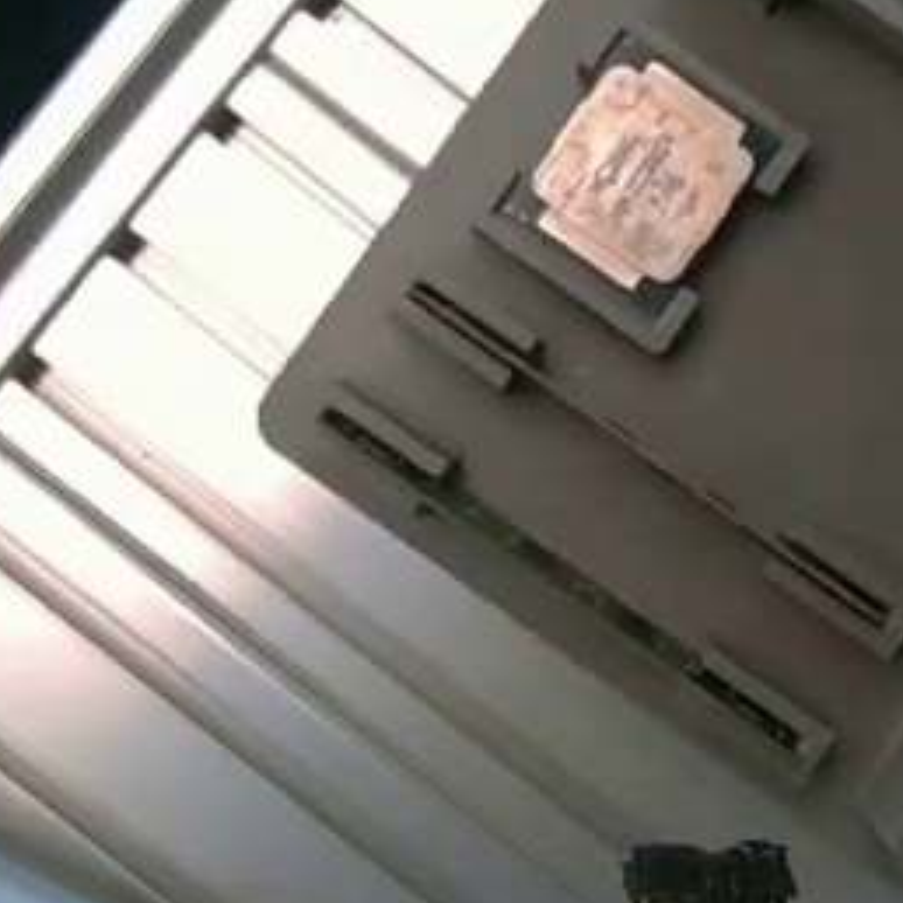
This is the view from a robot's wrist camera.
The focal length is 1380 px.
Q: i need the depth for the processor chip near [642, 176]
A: about 33.1cm
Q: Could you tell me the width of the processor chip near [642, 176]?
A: about 4.4cm
